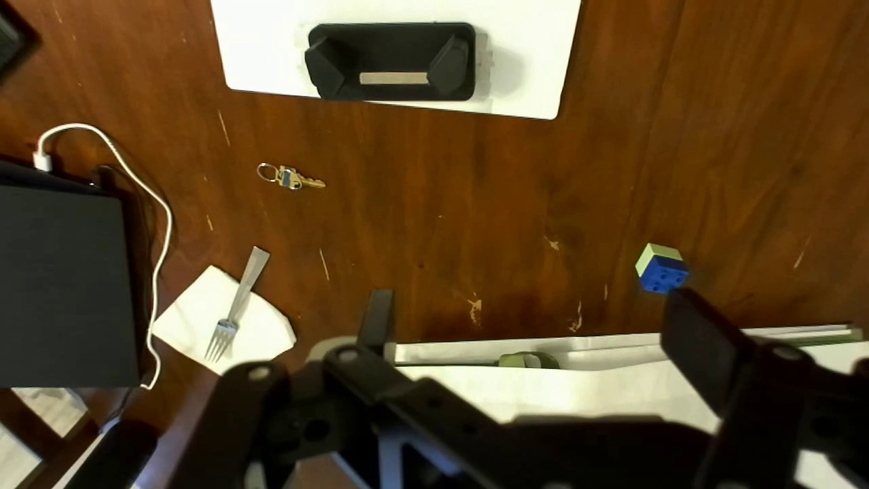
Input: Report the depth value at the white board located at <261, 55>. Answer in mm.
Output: The depth is 437 mm.
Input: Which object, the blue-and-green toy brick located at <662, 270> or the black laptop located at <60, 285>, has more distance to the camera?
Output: The black laptop, by depth.
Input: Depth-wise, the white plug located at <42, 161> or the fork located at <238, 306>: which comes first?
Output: The white plug sits closer.
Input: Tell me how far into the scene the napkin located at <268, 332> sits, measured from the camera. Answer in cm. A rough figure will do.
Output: The camera is 65 cm from the napkin located at <268, 332>.
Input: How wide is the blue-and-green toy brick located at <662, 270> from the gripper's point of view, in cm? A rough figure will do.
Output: Maybe 5 cm.
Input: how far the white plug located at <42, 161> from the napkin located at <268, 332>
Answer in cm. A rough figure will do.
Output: I get 30 cm.
